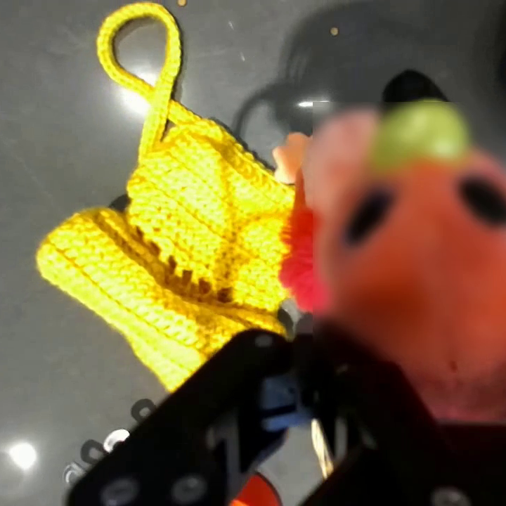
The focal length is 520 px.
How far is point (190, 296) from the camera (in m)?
0.370
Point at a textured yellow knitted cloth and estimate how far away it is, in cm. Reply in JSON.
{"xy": [168, 266], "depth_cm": 35.8}
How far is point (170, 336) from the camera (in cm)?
32.8
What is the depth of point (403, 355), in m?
0.119
